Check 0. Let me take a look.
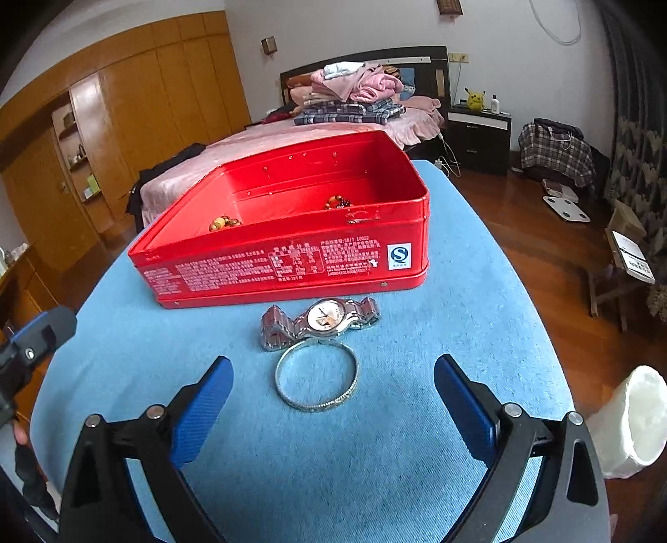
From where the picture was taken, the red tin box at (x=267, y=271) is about 17.2 cm away.
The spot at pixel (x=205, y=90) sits 232.8 cm from the camera.
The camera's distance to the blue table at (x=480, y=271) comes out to 17.7 cm.
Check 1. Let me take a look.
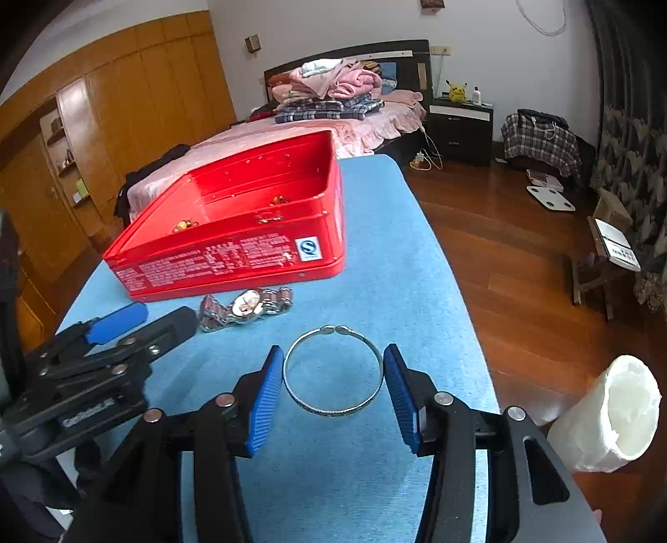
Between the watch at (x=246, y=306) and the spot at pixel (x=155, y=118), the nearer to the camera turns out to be the watch at (x=246, y=306).
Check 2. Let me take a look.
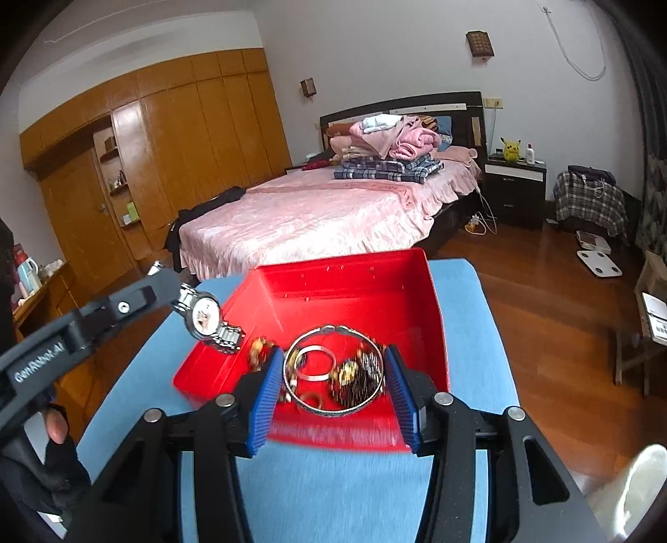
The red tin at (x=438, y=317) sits 20.9 cm from the camera.
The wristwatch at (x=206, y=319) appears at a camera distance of 13.7 cm.
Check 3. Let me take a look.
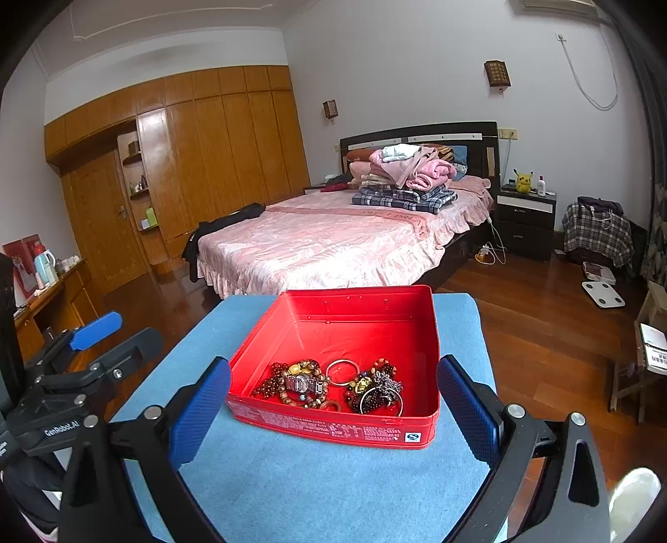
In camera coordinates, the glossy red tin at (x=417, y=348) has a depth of 35.6 cm.
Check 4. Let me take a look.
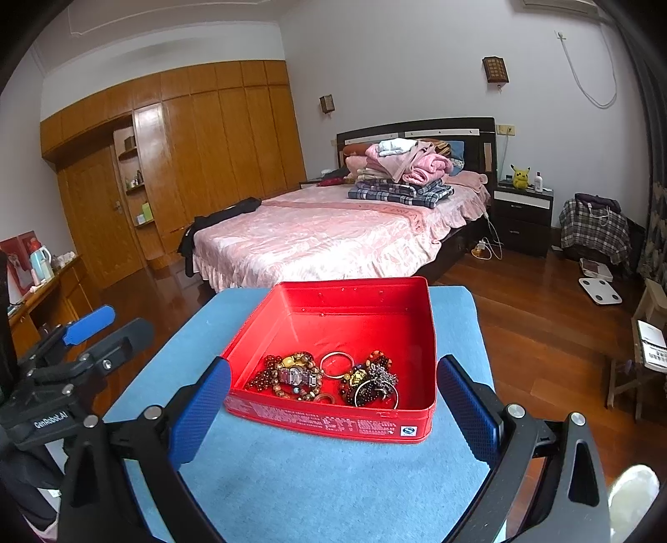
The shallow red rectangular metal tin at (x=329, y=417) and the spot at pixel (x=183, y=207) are 325.5 cm apart.
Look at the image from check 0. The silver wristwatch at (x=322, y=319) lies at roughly 15.8 cm from the camera.
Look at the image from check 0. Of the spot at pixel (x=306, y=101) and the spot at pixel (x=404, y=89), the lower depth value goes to the spot at pixel (x=306, y=101).
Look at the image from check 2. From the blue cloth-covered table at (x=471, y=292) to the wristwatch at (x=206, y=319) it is 33.1 cm.
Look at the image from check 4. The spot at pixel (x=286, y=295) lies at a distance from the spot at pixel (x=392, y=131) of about 258.1 cm.
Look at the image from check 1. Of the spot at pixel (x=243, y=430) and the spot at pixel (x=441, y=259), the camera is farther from the spot at pixel (x=441, y=259).
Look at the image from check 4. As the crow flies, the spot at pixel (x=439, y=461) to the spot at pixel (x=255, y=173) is 363.7 cm.
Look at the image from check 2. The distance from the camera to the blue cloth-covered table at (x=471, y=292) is 32.8 cm.
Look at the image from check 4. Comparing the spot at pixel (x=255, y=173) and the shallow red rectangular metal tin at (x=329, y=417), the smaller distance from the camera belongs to the shallow red rectangular metal tin at (x=329, y=417).
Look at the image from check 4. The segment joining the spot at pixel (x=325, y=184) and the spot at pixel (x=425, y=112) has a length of 127.6 cm.
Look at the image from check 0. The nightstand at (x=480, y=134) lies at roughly 137.0 cm from the camera.
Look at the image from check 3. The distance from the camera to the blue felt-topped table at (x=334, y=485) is 19.9 cm.
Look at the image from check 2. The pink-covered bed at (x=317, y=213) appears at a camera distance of 96.4 cm.
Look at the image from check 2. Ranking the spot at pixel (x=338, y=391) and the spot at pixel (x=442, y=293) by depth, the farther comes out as the spot at pixel (x=442, y=293).
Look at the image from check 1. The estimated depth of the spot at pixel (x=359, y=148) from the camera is 114.7 cm.
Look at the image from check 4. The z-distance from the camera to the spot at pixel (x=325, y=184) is 243.5 cm.
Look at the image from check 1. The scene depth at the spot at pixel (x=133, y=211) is 128.3 cm.
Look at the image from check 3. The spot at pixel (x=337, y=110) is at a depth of 273.3 cm.
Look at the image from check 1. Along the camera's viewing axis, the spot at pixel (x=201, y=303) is 17.7 cm out.
